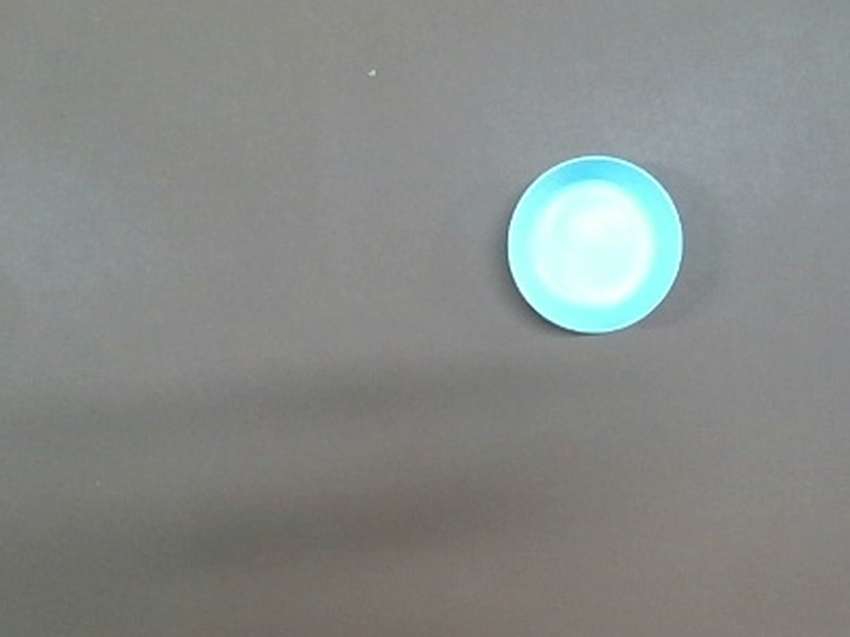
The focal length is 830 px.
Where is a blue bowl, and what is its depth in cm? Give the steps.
Pixel: (596, 242)
Opposite edges: (531, 307), (657, 182)
Apparent size = sqrt((657 - 531)^2 + (307 - 182)^2) = 177 px
Physical size ≈ 12.5 cm
Distance = focal length * physical size / apparent size = 830 * 12.5 / 177 = 58.6 cm
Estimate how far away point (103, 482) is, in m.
0.66
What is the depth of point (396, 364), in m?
0.63
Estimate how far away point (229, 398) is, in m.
0.64
